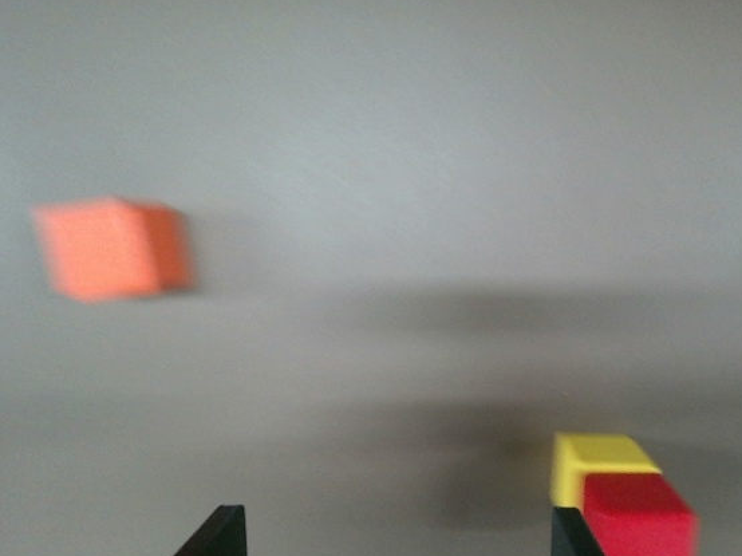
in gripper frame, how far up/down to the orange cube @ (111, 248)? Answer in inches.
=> up 3.6
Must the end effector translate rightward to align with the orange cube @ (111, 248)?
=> No.
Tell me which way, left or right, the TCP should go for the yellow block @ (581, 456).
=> right
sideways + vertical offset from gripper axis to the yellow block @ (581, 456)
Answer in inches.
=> right 4.0 and down 1.4
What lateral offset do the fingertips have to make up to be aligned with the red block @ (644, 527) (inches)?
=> right 4.6
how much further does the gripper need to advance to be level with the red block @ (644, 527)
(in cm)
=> 9.2
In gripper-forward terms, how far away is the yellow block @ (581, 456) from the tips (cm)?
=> 15.5
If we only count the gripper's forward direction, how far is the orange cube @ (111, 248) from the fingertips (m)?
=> 0.137
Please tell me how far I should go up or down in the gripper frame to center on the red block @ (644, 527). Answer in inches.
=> down 1.9
